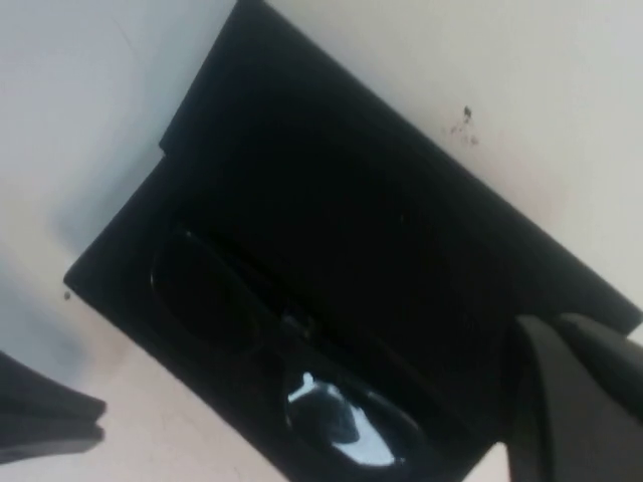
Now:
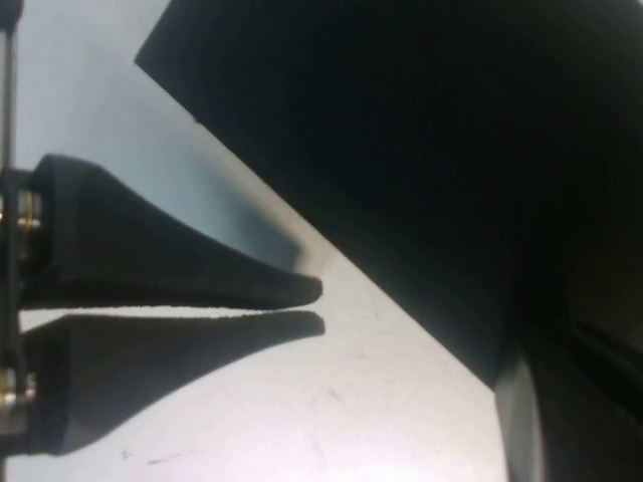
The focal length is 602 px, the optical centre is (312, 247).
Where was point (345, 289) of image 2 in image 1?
[140, 401]
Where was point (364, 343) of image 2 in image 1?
[148, 439]
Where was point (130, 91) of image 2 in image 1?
[19, 270]
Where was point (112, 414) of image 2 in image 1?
out of view
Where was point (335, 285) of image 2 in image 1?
[134, 398]
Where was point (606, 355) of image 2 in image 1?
on the gripper
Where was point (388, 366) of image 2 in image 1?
[163, 454]
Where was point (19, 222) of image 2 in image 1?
out of view
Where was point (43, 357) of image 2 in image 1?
out of view
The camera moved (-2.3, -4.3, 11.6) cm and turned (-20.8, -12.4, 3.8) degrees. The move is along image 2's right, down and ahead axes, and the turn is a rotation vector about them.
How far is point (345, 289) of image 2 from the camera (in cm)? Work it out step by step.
In image 1: (140, 401)
Lens distortion: small
Corrected for the turn = (140, 401) rotated by (20.8, 12.4, -3.8) degrees = (281, 183)
Shift in y = 183 - 289 = -106 px
Pixels from centre = 183 - 247 = -64 px
Depth = (focal length * move down - pixels from centre * move ahead) / shift = (602 * (-4.3) - (-64) * 11.6) / (-106) = (-2588.6 - (-742.4)) / (-106) = -1846.2 / (-106) = 17.4 cm
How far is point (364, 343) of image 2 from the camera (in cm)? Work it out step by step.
In image 1: (148, 439)
Lens distortion: small
Corrected for the turn = (148, 439) rotated by (20.8, 12.4, -3.8) degrees = (293, 217)
Shift in y = 217 - 343 = -126 px
Pixels from centre = 217 - 247 = -30 px
Depth = (focal length * move down - pixels from centre * move ahead) / shift = (602 * (-4.3) - (-30) * 11.6) / (-126) = (-2588.6 - (-348)) / (-126) = -2240.6 / (-126) = 17.8 cm
